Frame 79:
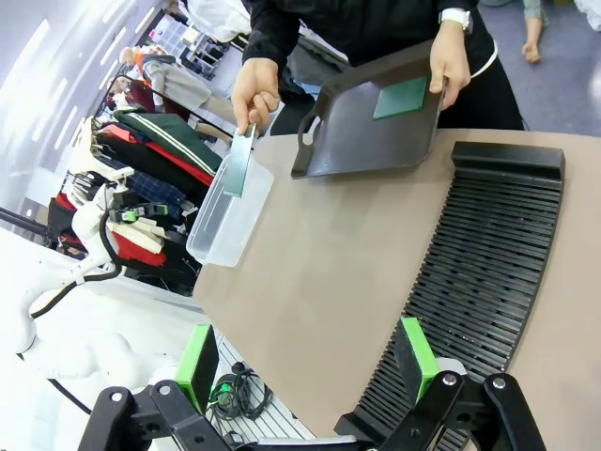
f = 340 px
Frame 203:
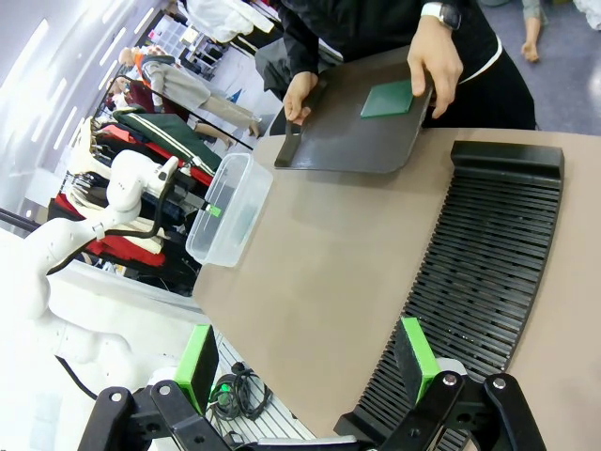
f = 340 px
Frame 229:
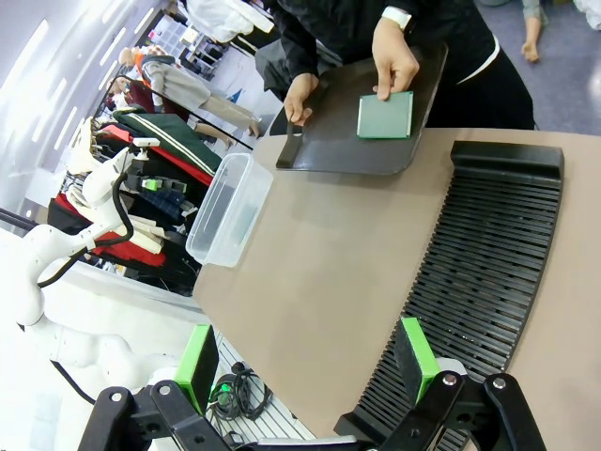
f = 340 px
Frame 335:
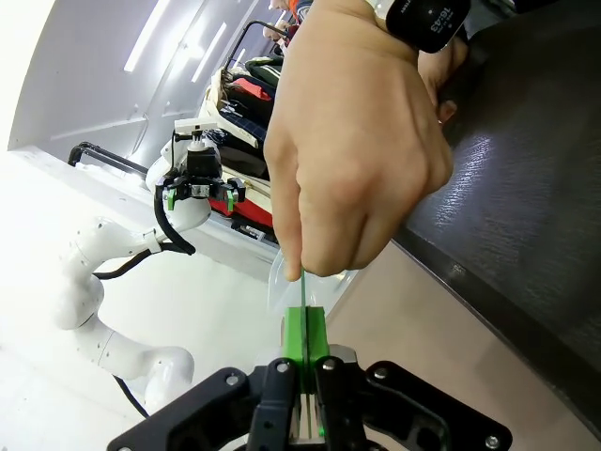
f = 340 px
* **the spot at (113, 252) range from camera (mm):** 706
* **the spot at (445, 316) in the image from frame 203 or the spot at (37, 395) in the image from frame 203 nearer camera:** spot at (445, 316) in the image from frame 203
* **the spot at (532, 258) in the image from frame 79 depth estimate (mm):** 356
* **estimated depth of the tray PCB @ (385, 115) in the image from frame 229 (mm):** 545
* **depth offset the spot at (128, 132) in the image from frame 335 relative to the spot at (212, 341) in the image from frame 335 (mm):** 1481
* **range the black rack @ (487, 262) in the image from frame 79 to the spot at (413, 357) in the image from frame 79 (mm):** 362
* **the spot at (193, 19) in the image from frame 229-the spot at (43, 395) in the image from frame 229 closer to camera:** spot at (43, 395) in the image from frame 229
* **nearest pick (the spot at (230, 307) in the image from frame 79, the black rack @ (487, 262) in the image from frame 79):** black rack @ (487, 262) in the image from frame 79
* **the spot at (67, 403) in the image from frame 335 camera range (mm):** 2197
